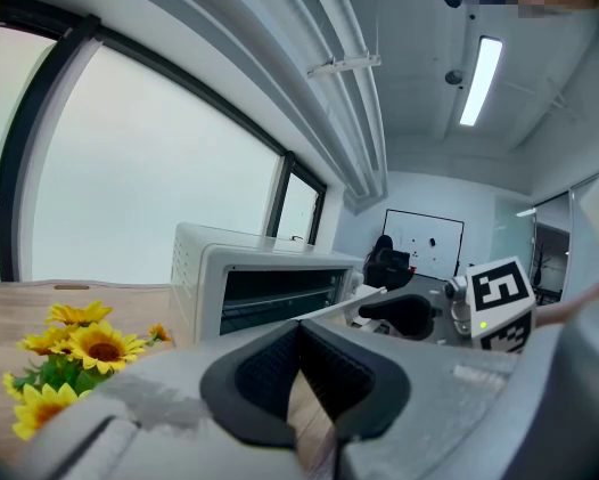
Compute the depth of the spot at 412,152 in camera coordinates.

8.4 ft

How far from the camera would you say the spot at 344,249 is?

9.2 ft

Find how much deeper the spot at 440,176 is than the spot at 410,91 in this image.

2.1 ft

